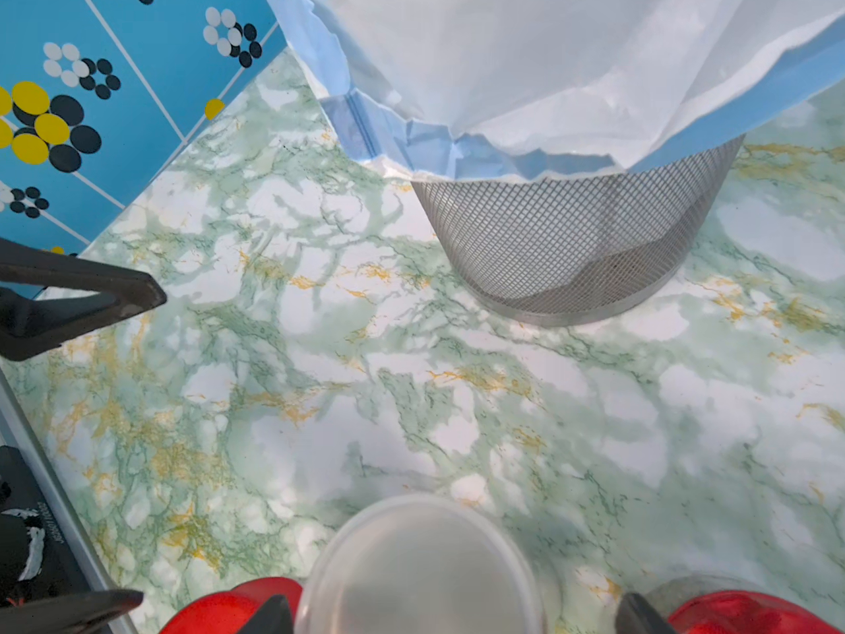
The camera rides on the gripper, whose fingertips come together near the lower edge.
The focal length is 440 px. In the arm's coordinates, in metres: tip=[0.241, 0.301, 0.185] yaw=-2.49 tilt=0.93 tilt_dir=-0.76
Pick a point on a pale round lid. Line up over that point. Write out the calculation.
Pale round lid: pixel (419, 625)
Spot straight below the gripper: (447, 619)
Gap right in the image ≈ -0.006 m
Gap up in the image ≈ -0.002 m
Image right, in the arm's axes = (cos(yaw), sin(yaw)) = (cos(-2.49), sin(-2.49)) = (-0.795, -0.606)
Image up, in the arm's axes = (-sin(yaw), cos(yaw)) = (0.606, -0.795)
Move = gap right × image right + gap up × image up = -0.006 × (-0.795, -0.606) + (-0.002) × (0.606, -0.795) = (0.004, 0.005) m
New position = tip + move = (0.241, 0.301) + (0.004, 0.005) = (0.245, 0.306) m
Length of the move = √(0.004² + 0.005²) = 0.006 m
Lined up before the move (within 0.02 m)? 0.006 < 0.02, so yes
